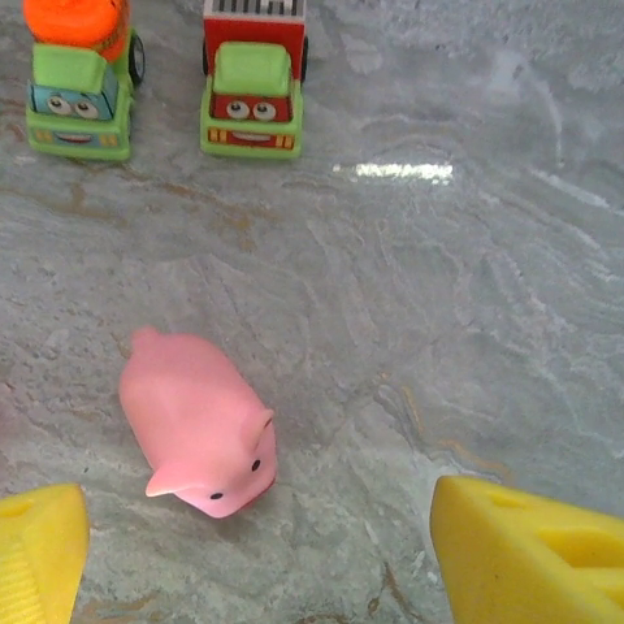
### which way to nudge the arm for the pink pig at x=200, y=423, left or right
left

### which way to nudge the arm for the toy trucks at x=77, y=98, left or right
left

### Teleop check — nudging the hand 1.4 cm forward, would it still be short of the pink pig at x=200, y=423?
yes

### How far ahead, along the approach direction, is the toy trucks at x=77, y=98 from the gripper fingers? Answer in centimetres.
7.7 cm

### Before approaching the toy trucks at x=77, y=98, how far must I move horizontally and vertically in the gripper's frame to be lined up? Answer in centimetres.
left: 4.8 cm, up: 6.6 cm

